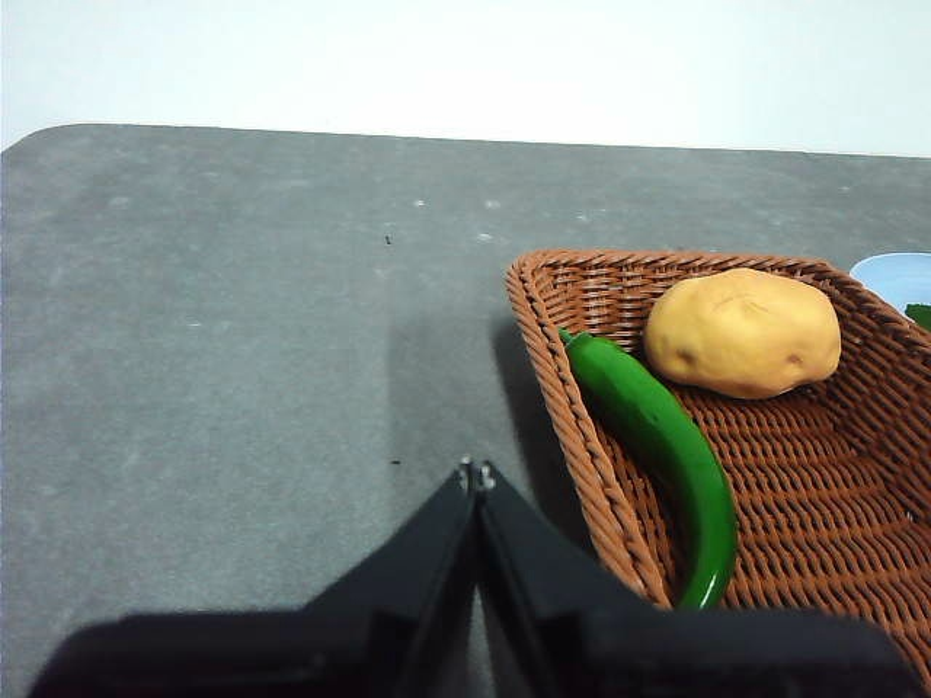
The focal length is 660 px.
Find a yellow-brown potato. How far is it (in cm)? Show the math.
Pixel: (742, 333)
Opposite edges: (742, 269), (742, 397)
Size in pixels = 397 - 269 = 128 px
Actual size ≈ 6.5 cm
Depth = focal length · actual size / size in pixels = 660 · 6.5 / 128 = 33.5 cm
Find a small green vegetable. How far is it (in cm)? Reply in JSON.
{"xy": [634, 403], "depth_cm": 29.3}
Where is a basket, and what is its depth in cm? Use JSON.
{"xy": [825, 461], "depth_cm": 31.2}
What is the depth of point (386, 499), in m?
0.284
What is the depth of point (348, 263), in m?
0.468
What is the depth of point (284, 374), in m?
0.352
